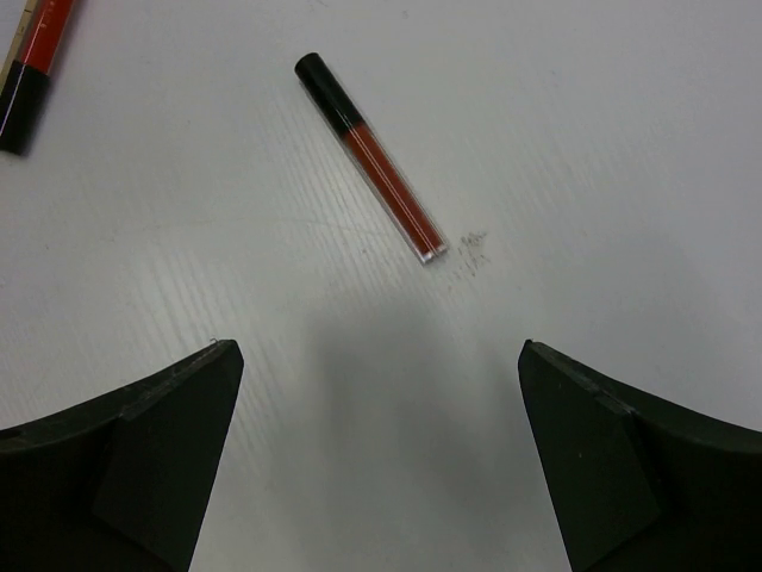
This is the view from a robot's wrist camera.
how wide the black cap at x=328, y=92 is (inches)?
Close to 0.5 inches.

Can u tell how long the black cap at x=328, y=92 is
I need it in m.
close to 0.037 metres

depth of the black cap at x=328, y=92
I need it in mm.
198 millimetres, roughly.

